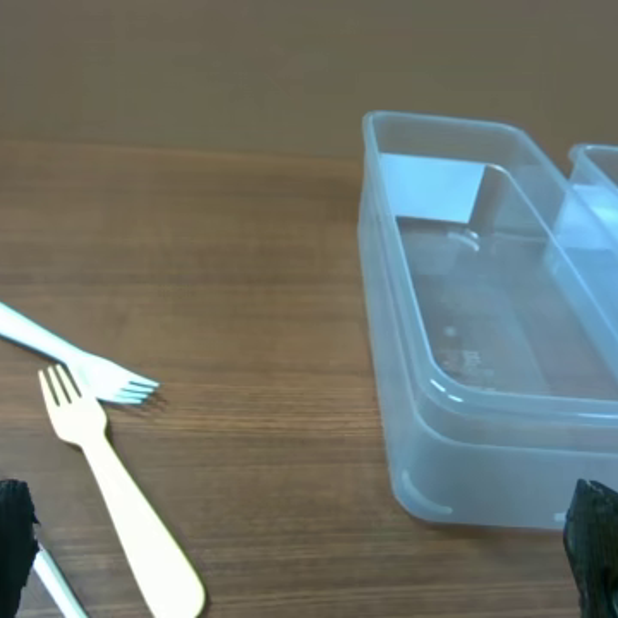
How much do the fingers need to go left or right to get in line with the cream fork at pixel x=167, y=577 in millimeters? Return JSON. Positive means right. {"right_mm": -58}
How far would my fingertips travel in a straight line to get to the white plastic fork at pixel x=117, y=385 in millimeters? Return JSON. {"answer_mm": 248}
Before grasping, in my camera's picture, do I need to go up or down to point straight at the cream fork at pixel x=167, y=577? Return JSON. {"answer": "down"}
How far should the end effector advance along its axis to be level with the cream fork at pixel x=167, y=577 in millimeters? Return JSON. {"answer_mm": 92}
